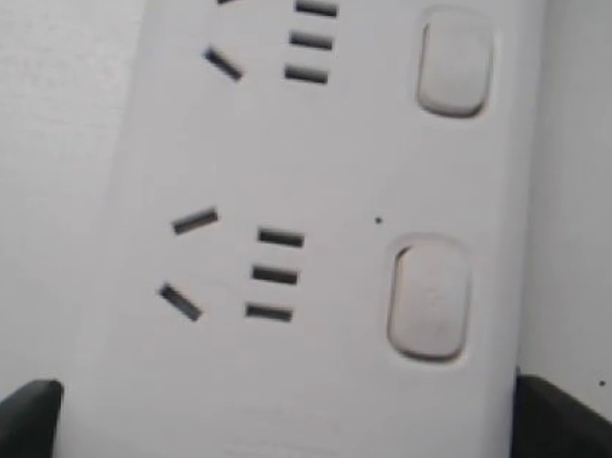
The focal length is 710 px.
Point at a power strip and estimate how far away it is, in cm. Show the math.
Position in the image: (286, 428)
Opposite edges: (97, 263), (517, 296)
Size in pixels = √((517 - 97)² + (296 - 263)²) = 421 px
Actual size ≈ 6.4 cm
Distance = focal length · actual size / size in pixels = 710 · 6.4 / 421 = 10.8 cm
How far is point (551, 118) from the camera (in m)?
0.154
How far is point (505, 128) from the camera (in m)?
0.115
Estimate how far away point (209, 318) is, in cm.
10.5
